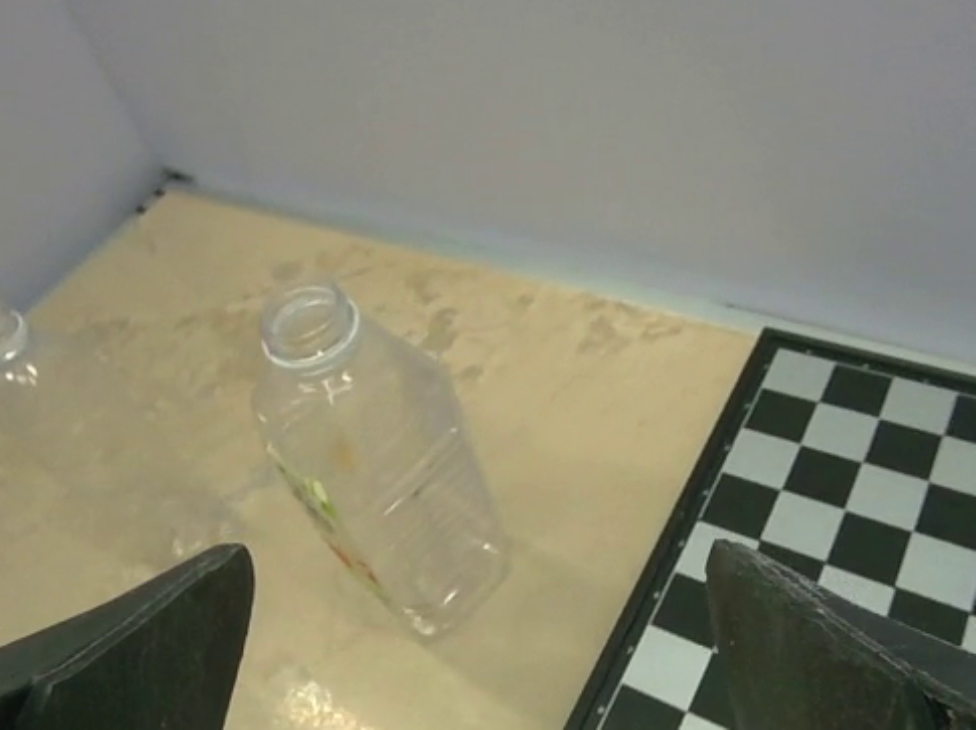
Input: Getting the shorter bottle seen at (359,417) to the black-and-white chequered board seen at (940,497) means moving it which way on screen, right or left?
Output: right
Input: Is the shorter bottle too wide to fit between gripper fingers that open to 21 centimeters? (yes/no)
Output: no
